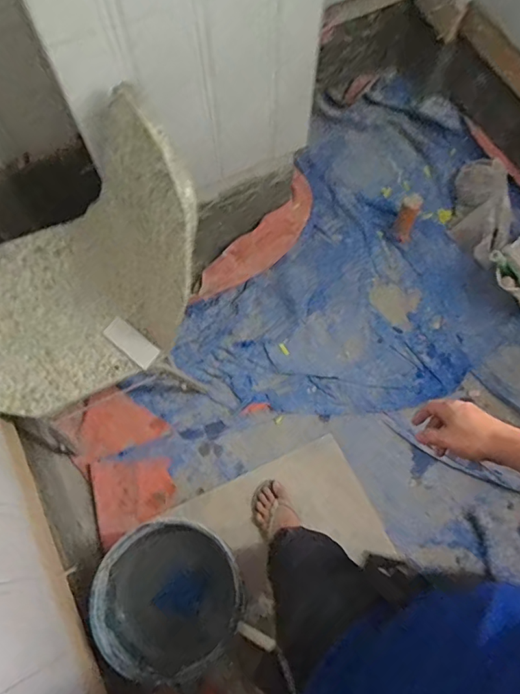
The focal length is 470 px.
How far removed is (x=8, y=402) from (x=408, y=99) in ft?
5.737

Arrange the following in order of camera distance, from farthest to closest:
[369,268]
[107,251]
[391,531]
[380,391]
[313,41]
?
[369,268] → [380,391] → [391,531] → [107,251] → [313,41]

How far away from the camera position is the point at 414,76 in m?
1.815

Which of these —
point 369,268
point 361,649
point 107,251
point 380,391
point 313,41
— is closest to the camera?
point 361,649

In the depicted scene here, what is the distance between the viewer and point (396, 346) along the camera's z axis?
1572 mm

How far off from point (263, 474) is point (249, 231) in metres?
0.765

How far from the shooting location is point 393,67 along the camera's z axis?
1.809 meters

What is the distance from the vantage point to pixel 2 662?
0.679m

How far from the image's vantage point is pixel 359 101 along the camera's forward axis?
6.137 feet

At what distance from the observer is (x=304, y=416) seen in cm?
145.7

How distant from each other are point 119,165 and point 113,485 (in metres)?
0.856

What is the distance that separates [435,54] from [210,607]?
1.907 metres

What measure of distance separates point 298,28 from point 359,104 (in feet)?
3.137

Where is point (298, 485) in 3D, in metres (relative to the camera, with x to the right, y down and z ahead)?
(0.111, 0.402, 1.351)

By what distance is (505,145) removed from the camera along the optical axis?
173.2 centimetres

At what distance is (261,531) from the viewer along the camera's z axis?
130.2cm

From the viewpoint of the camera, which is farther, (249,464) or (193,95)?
(249,464)

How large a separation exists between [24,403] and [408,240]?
1.337 metres

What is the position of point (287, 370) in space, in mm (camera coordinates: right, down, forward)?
(90, 77, 1520)

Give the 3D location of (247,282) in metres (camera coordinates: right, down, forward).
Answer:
(-0.041, -0.212, 1.617)

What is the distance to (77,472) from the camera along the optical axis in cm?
137.8

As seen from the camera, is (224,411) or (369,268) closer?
(224,411)

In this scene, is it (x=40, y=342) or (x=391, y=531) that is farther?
(x=391, y=531)
